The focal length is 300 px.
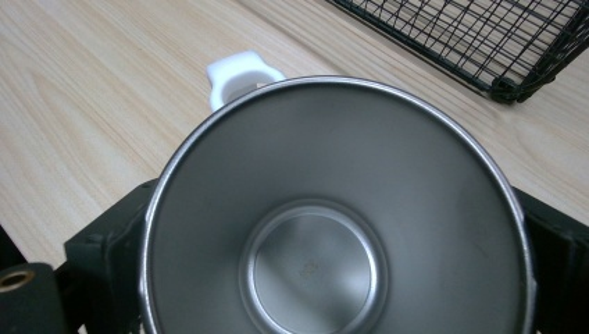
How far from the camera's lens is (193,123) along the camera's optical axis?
199mm

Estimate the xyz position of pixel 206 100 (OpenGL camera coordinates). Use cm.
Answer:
(-6.0, 4.5, -20.6)

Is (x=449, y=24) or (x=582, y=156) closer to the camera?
(x=582, y=156)

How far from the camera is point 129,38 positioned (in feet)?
0.755

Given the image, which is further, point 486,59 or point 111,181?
point 486,59

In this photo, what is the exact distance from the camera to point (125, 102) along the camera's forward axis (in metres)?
0.206

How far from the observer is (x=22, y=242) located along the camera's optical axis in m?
0.167

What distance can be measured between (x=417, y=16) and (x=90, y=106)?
24.5 centimetres

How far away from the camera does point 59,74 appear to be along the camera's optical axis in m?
0.216

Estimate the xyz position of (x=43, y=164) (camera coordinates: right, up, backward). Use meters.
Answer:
(-0.156, 0.001, -0.187)

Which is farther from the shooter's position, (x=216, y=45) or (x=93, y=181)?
(x=216, y=45)

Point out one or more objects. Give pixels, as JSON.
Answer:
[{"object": "steel cup", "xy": [334, 215]}]

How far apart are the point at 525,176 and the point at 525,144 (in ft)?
0.075

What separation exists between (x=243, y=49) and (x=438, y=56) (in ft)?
0.459

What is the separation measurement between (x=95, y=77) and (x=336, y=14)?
0.187 meters

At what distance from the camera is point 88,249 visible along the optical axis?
54mm

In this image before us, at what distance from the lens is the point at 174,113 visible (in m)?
0.202

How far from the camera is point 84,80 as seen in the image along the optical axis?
0.214 m
